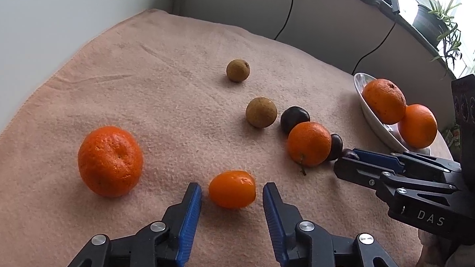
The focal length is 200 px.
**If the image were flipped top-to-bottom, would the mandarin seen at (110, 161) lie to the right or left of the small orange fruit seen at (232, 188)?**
left

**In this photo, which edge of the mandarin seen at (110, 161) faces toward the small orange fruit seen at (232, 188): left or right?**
right

